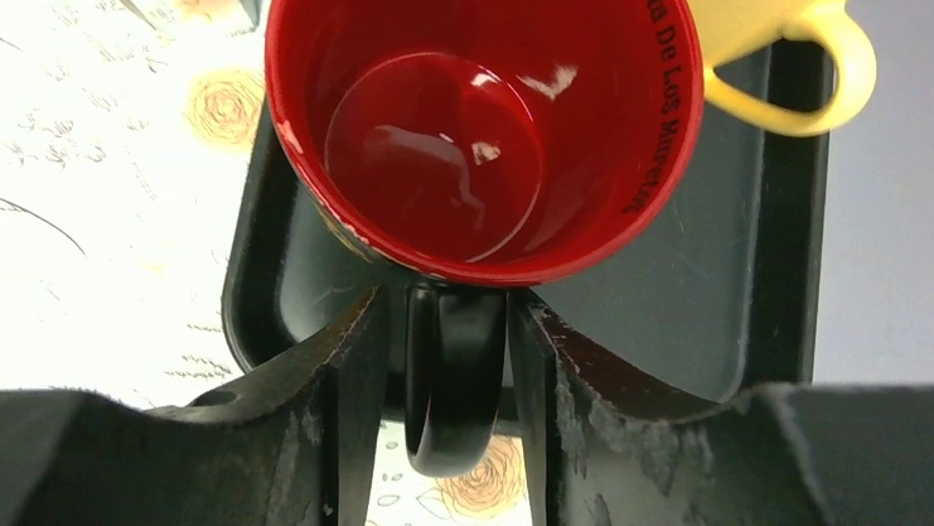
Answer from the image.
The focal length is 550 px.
> The black tray at (695,285) — how far ahead of the fingertips along the approach axis? In cm, please.
6.0cm
> does the gripper's pointing line pass within 3.3cm of the red mug at (478,110)
Write 1 for yes and 0 for no.
1
> Is the black tray at (695,285) located at the right of the gripper, in this picture? Write 1 for yes and 0 for no.
1
> How far does the red mug at (478,110) lie from the point of view of this shot? In cm, please.
16.9cm
> What's the distance from the claw tips to the black handle at (454,387)? In cm, please.
2.8cm
